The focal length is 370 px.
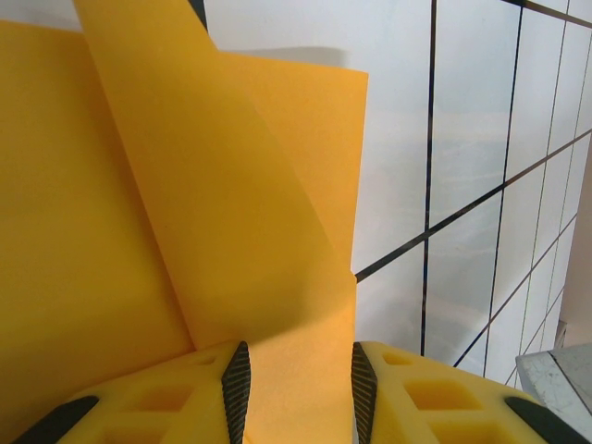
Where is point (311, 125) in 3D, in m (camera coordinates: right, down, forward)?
(0.005, -0.027, 0.100)

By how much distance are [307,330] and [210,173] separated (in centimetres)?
5.6

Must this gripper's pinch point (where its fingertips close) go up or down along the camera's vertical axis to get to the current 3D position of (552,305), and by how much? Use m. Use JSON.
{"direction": "down", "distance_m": 0.065}

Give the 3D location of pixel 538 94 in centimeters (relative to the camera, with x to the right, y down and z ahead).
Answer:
(16.5, -8.8, 24.5)

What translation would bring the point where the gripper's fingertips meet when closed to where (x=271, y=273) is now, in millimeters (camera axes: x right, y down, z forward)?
(-7, -21, 1)

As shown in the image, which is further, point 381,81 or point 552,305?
point 552,305

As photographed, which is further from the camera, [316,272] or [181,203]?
[316,272]

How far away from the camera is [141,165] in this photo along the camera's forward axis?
69 millimetres

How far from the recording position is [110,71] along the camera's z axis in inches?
2.43

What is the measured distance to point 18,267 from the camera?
0.059 meters

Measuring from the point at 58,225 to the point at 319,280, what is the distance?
67 mm

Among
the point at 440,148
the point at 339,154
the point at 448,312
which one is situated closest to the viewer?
the point at 339,154

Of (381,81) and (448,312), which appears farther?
(448,312)

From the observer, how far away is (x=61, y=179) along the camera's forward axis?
6.1 cm

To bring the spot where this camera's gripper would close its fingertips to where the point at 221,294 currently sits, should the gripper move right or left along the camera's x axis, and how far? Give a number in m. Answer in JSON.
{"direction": "left", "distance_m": 0.019}

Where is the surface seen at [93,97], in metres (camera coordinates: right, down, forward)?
(-0.035, -0.022, 0.063)

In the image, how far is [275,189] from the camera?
0.091 m

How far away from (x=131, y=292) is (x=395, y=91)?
0.104 m

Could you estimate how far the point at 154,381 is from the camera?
7.0cm

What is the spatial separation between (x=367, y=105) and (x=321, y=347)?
7.7cm

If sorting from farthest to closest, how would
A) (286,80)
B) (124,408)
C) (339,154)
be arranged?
1. (339,154)
2. (286,80)
3. (124,408)

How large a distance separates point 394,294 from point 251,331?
77 millimetres

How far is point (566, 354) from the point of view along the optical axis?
110mm

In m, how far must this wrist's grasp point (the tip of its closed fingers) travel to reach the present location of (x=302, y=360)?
0.017

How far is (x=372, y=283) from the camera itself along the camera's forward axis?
0.137 m

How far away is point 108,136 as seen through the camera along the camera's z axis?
0.065 meters
